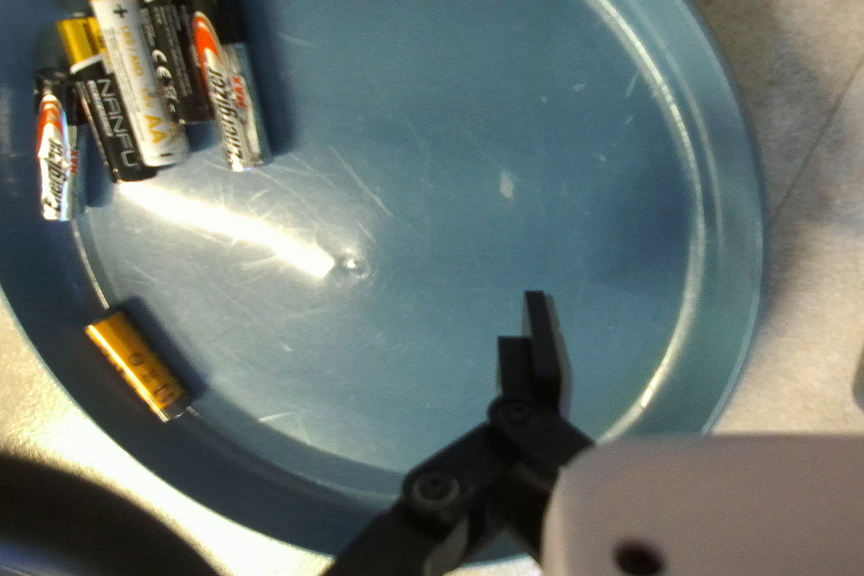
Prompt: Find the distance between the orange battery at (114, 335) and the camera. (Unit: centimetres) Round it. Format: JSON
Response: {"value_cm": 22}

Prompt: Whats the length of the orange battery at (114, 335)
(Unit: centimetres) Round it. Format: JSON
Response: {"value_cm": 5}

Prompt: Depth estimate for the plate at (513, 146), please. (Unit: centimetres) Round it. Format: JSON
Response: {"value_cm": 17}

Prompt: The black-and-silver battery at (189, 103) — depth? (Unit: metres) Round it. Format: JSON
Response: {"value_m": 0.18}

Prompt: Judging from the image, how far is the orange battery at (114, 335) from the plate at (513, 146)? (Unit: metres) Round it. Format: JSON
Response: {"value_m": 0.17}

